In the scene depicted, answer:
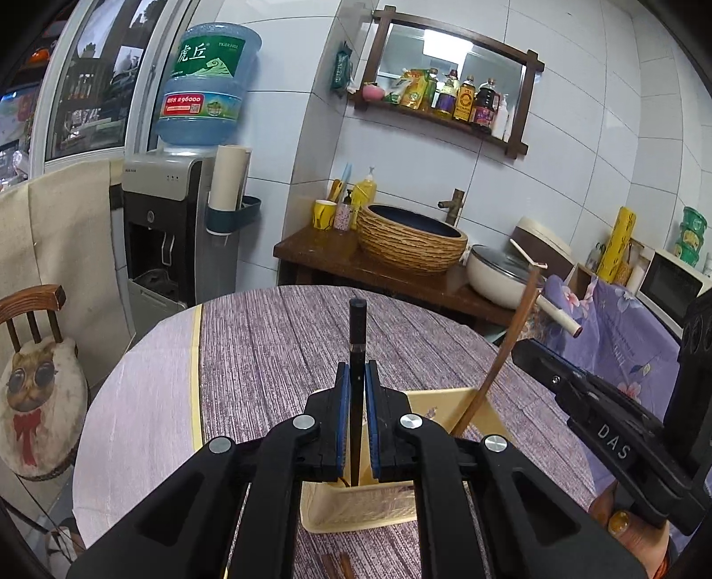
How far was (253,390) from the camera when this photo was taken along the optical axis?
32.6 centimetres

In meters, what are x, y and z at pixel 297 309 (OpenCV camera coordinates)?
(-0.114, 0.020, 0.511)

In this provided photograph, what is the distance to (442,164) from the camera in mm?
994

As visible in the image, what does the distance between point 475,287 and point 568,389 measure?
0.76 m

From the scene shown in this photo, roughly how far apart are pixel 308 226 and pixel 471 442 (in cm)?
102.8

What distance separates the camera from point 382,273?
0.78 m

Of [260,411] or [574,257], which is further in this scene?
[574,257]

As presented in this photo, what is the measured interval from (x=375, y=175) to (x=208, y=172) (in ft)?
2.32

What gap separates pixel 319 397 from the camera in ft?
0.31

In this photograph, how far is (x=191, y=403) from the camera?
27.2 centimetres

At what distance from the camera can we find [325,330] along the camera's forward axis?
0.48 meters

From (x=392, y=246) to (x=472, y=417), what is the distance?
0.63m

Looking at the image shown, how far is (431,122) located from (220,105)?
81.0 centimetres

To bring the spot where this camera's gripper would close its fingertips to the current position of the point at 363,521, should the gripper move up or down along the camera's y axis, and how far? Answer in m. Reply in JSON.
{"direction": "down", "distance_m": 0.161}

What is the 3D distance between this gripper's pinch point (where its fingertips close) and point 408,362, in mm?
344

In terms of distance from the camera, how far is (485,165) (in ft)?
3.14

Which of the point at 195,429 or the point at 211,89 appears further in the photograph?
the point at 211,89

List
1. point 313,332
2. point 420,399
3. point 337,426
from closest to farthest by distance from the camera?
1. point 337,426
2. point 420,399
3. point 313,332

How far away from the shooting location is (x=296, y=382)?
1.173ft

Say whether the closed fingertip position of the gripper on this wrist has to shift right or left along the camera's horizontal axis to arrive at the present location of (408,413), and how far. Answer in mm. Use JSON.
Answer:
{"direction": "right", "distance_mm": 18}

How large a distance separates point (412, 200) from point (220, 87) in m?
0.85

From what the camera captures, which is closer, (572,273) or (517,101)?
(517,101)

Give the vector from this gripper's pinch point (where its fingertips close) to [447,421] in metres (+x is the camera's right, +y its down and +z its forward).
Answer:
(0.079, 0.072, 0.081)

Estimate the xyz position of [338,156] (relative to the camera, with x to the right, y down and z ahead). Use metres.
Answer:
(-0.077, -0.607, 1.053)

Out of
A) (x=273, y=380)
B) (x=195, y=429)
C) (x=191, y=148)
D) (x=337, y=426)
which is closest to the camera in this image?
(x=337, y=426)

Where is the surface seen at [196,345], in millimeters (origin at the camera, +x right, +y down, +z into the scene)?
(-240, 70, 353)

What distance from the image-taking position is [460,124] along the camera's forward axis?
83.1cm
